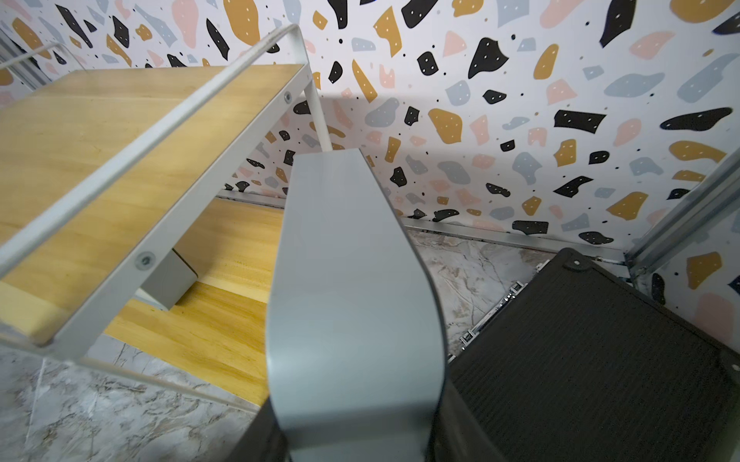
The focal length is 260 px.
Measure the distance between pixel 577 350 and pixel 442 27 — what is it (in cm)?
38.1

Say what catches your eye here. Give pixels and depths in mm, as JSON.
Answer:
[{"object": "black square box", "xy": [600, 360], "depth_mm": 287}]

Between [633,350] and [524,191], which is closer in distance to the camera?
[633,350]

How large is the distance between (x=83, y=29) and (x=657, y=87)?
0.853 metres

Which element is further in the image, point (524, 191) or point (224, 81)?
point (524, 191)

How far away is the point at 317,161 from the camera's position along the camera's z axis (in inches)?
5.53

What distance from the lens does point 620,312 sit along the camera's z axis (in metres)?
0.313

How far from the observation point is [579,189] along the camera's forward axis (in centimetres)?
39.1

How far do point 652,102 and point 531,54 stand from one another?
0.144 metres

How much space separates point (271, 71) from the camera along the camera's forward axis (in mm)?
196

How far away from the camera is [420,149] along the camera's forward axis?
1.405 feet

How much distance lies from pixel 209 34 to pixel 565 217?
631mm

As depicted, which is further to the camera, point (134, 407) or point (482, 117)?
point (134, 407)

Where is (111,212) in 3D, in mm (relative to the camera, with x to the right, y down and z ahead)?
(-121, -8, 123)

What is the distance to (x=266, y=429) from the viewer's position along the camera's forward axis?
6.5 cm

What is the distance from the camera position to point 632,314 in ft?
1.014

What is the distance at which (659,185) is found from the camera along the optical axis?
0.351 metres

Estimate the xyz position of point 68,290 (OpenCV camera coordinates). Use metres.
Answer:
(-0.113, 0.022, 0.098)
